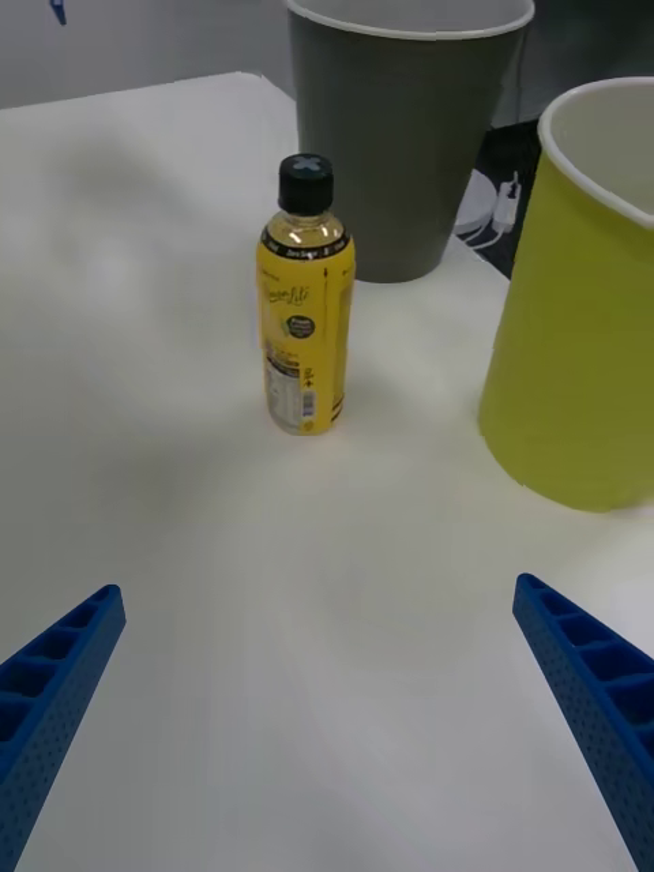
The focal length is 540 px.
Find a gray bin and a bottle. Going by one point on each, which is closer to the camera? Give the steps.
Gray bin: pixel (402, 130), depth ≈ 43.3 cm
Bottle: pixel (305, 300), depth ≈ 33.3 cm
Comparison: 33.3 < 43.3
Answer: bottle
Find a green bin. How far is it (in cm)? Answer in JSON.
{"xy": [581, 300], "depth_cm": 28.9}
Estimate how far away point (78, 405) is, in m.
0.448
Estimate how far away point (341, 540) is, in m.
0.384
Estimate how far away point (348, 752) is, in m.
0.299
